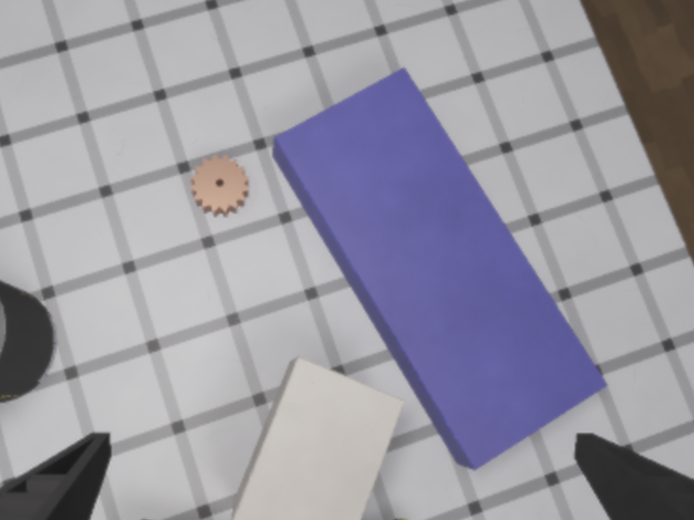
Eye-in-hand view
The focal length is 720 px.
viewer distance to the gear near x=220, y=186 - 48.3 cm
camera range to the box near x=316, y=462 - 38.4 cm
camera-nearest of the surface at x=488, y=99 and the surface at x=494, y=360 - The surface at x=494, y=360
